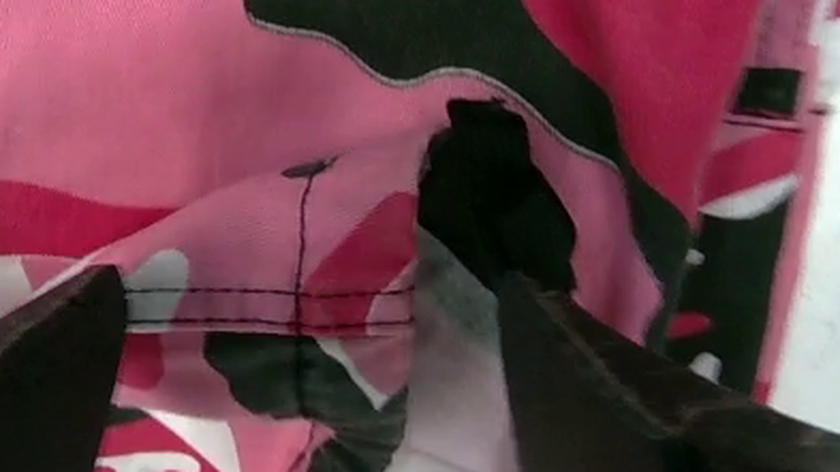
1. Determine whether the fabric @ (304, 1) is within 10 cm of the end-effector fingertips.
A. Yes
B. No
A.
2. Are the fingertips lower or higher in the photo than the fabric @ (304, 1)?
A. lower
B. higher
A.
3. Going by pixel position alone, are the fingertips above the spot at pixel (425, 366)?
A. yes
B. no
A.
